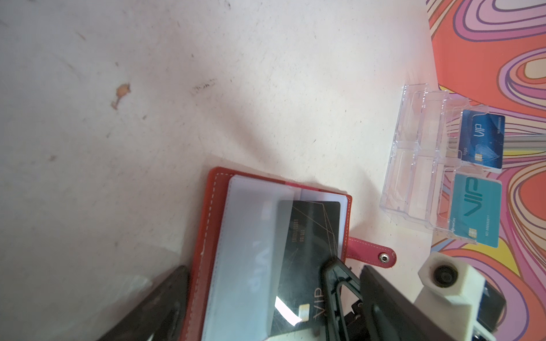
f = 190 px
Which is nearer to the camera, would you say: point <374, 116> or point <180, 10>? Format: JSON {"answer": "point <180, 10>"}
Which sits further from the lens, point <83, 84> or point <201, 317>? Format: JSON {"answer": "point <201, 317>"}
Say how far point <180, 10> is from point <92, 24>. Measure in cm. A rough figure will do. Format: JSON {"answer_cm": 3}
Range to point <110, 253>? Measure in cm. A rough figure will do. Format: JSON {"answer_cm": 8}
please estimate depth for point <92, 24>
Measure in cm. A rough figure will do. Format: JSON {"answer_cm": 7}
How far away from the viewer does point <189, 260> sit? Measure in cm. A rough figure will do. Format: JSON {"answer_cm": 10}
